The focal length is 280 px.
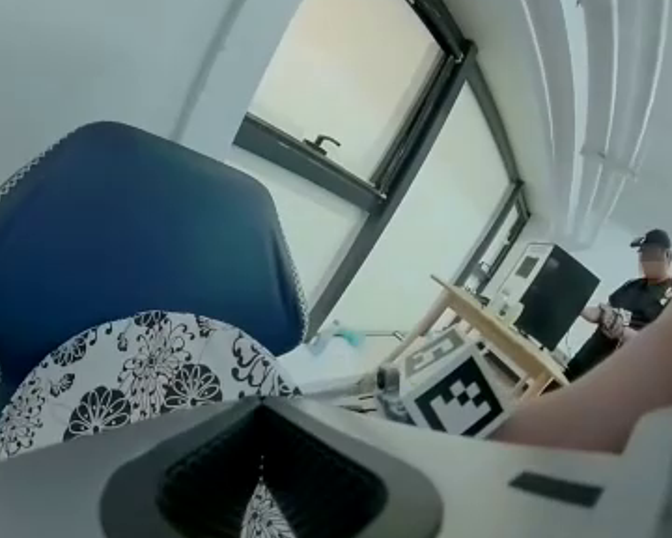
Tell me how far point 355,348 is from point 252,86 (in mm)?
1707

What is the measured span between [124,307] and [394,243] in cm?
151.5

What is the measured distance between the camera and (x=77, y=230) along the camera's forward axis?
0.218 m

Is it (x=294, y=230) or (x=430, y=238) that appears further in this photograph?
(x=430, y=238)

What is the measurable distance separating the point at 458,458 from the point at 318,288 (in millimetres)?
1393

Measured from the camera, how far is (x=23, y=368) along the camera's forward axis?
21.5 cm

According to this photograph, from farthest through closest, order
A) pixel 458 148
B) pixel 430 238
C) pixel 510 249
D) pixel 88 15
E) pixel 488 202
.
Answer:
pixel 510 249 → pixel 488 202 → pixel 430 238 → pixel 458 148 → pixel 88 15

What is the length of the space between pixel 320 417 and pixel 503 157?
8.136 ft

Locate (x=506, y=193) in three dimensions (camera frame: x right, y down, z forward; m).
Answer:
(1.538, -0.638, 2.417)

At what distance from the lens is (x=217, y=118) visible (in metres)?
0.427

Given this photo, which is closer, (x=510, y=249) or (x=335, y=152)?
(x=335, y=152)

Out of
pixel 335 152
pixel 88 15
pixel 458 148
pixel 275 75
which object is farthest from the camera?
pixel 458 148

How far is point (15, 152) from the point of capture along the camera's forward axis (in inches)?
9.28

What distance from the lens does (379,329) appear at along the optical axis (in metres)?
2.235

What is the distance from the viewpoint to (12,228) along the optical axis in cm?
15.9

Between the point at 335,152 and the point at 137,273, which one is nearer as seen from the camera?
the point at 137,273

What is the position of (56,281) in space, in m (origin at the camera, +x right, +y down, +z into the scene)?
(-0.299, 0.018, 0.210)

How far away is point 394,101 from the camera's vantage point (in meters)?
1.126

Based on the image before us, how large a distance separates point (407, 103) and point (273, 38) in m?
0.941

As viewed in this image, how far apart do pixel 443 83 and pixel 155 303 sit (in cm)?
141.8

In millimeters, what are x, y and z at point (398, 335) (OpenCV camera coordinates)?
(549, 569, 2488)

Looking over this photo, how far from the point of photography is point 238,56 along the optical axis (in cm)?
38.9

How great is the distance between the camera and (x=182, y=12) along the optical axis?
302 millimetres
